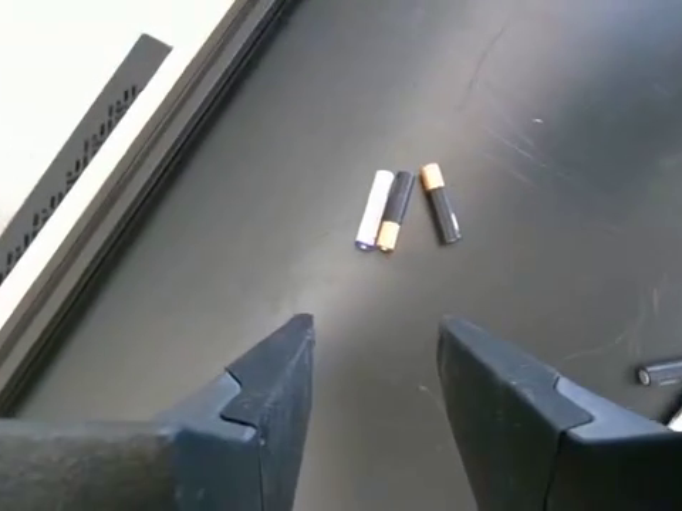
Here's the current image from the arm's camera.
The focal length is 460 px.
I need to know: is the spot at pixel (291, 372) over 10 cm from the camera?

No

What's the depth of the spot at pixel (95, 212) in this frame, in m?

Depth: 0.241 m.

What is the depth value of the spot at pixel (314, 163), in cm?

Its depth is about 26.6 cm.

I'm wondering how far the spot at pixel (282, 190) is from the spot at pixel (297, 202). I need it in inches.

I get 0.4 in.

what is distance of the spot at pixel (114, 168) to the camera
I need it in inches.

9.6 in, roughly.

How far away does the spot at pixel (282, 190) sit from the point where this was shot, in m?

That's 0.263 m.

